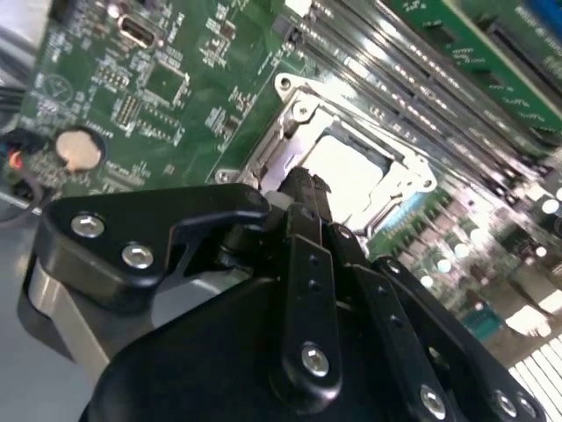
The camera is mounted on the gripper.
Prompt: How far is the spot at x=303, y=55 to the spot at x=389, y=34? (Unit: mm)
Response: Around 38mm.

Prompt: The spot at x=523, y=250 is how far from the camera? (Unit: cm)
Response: The camera is 20.3cm from the spot at x=523, y=250.

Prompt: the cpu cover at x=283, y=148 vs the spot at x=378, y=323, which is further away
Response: Farther: the cpu cover at x=283, y=148

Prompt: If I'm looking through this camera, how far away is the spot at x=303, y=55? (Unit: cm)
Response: It's about 15.4cm away.

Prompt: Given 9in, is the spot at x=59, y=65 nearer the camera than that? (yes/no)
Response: Yes

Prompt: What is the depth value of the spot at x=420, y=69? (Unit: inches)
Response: Estimated at 6.2in.

